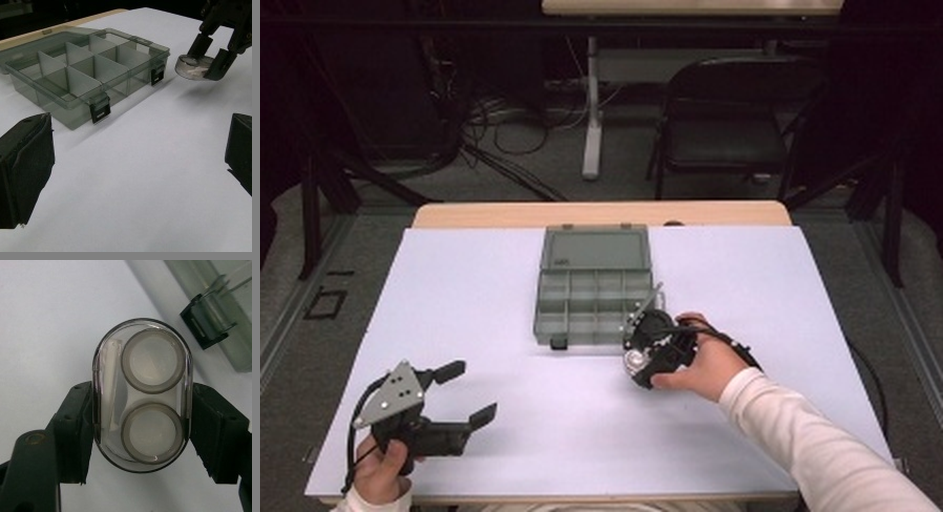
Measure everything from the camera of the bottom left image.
- Of the surface at (6, 427) and the case at (141, 394), which is a longer way from the camera?
- the surface at (6, 427)
- checking depth order, the surface at (234, 418) or the surface at (120, 274) nearer the camera?
- the surface at (234, 418)
- Which of these two is further from the camera: the surface at (81, 281), the surface at (152, 447)?
- the surface at (81, 281)
- The surface at (139, 382) vs the surface at (85, 310), which is nearer the lens?
- the surface at (139, 382)
- How far are the surface at (120, 274) and the surface at (234, 418) from each other?
- 11.5 centimeters
